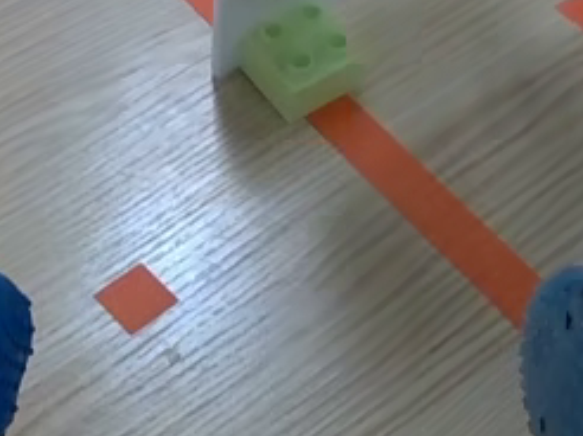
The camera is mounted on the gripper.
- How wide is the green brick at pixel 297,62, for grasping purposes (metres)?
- The green brick at pixel 297,62 has a width of 0.03 metres.
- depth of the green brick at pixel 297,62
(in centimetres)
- The estimated depth of the green brick at pixel 297,62 from the camera is 32 centimetres.
